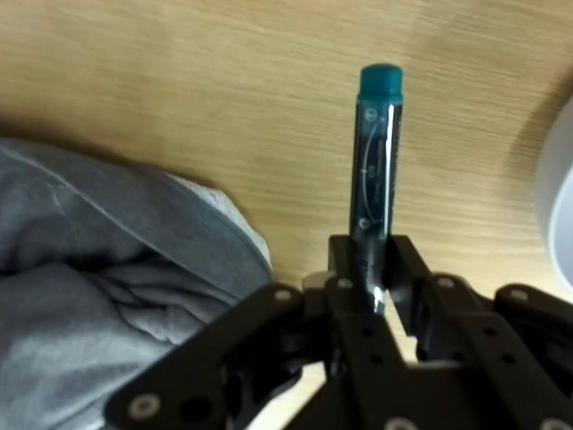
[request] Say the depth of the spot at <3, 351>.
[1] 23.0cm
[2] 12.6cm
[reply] [1]
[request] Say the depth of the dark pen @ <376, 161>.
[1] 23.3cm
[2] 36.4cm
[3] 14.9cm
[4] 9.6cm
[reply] [3]
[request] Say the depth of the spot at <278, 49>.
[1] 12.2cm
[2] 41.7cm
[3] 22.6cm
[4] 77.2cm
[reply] [3]
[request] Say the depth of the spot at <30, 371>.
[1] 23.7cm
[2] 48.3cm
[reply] [1]
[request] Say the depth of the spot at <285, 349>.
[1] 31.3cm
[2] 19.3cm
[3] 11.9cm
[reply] [3]
